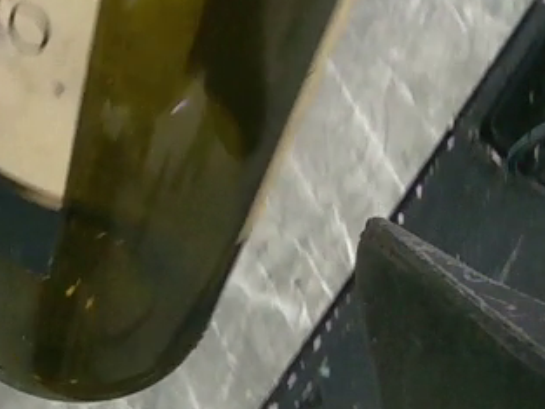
distance from camera to the surface at x=188, y=129? 11.7 centimetres
Work out which of the surface at x=58, y=279 and the surface at x=42, y=134 is closer to the camera. The surface at x=42, y=134
depth check: the surface at x=56, y=21 vs the surface at x=314, y=225, which is farther The surface at x=314, y=225
